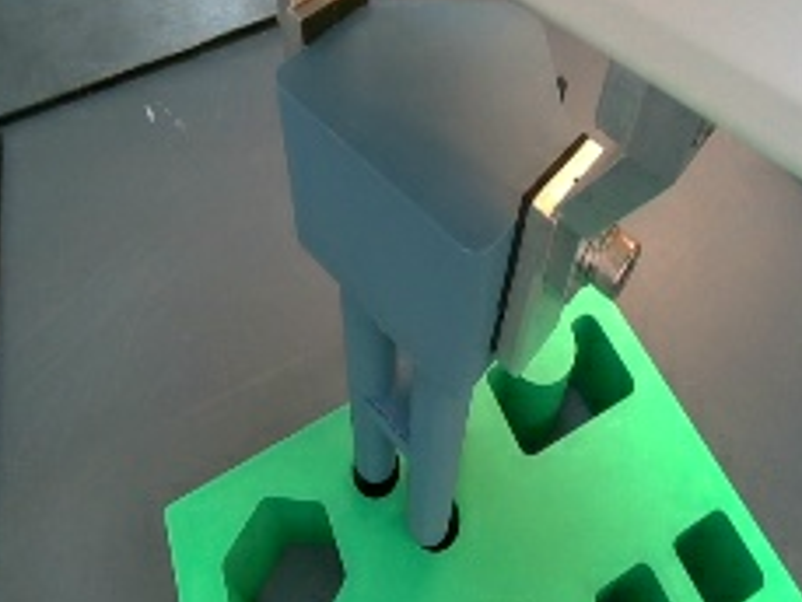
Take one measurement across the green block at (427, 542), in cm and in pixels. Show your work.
Physical size ≈ 24.9 cm
Edge pixels: (173, 542), (765, 542)
Size in the image = 765 − 173 = 592 px
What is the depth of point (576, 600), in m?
0.219
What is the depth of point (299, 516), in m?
0.257
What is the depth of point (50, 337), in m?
0.350
